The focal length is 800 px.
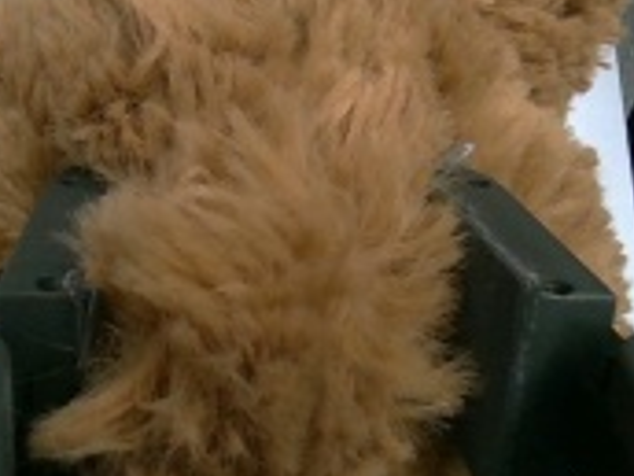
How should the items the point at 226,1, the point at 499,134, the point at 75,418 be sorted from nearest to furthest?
the point at 75,418, the point at 226,1, the point at 499,134

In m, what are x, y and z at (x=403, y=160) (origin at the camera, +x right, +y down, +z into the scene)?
(0.009, -0.009, 0.090)

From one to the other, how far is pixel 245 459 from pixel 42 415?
0.020 m

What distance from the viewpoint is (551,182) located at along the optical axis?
0.117 m

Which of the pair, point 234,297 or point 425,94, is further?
point 425,94

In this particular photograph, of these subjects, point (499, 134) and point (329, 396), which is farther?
point (499, 134)

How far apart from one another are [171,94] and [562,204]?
0.193 ft

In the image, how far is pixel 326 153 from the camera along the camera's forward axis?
8.7cm

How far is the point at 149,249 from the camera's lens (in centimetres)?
7.8

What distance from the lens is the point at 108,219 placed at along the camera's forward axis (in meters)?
0.081

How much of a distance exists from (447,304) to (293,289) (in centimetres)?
1.9

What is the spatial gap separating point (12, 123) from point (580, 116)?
192 mm

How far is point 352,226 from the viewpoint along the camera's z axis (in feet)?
0.275

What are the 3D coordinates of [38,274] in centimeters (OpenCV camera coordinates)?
(-2.7, 0.4, 7.5)

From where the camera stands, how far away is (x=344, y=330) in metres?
0.080

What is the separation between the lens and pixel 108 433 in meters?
0.073

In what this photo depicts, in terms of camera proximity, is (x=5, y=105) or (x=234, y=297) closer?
(x=234, y=297)

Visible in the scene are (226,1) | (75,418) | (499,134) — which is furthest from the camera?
(499,134)

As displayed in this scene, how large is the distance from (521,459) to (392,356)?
1.5 centimetres

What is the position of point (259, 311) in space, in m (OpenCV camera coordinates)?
(-0.006, 0.007, 0.078)

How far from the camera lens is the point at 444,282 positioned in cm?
8.9

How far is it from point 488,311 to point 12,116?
0.066m

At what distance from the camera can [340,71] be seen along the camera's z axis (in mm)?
92
